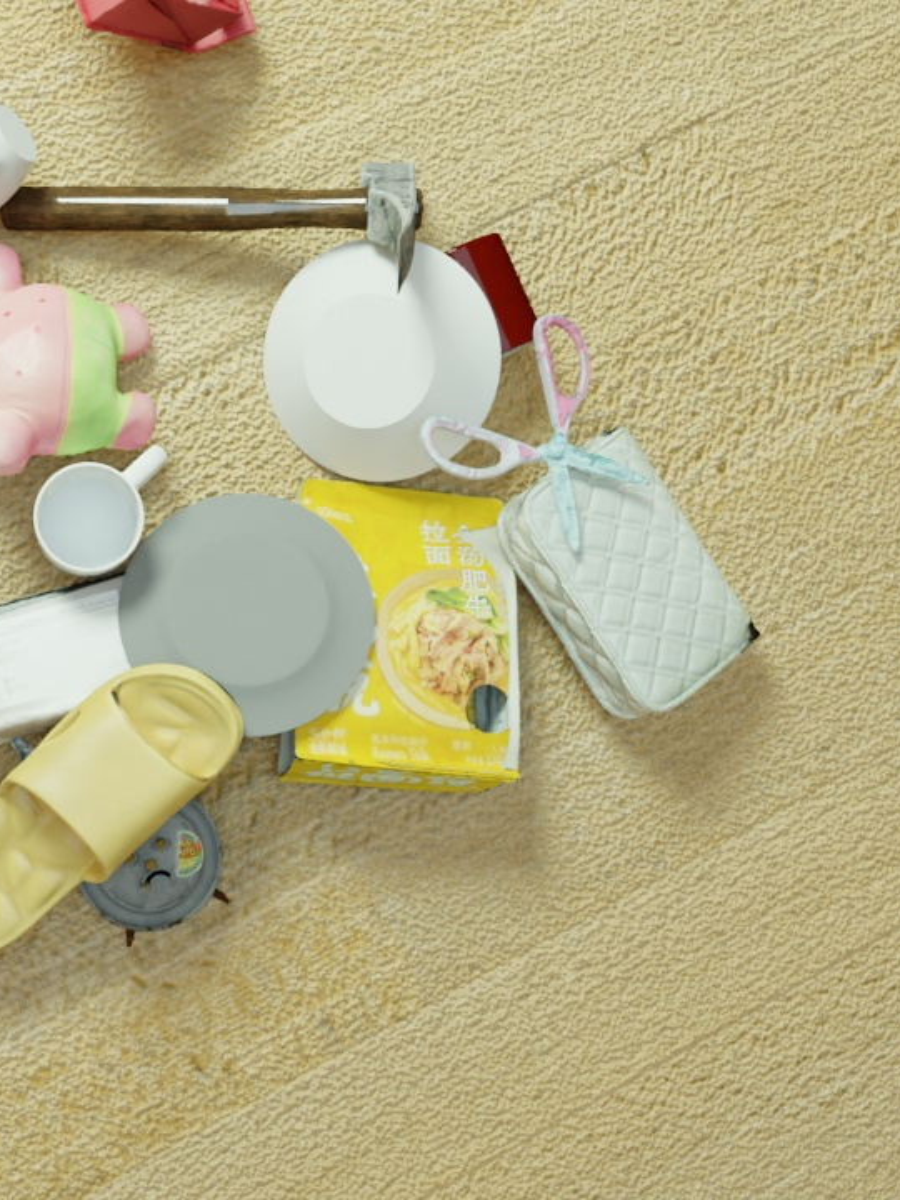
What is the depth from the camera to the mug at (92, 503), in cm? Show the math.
Opposite edges: (48, 560), (167, 452)
True size across the line of sight ≈ 11.2 cm
Apparent size = √((167 − 48)² + (560 − 452)²) = 161 px
Focal length ≈ 1530 px
Distance = focal length × true size / apparent size = 1530 × 11.2 / 161 = 106.4 cm
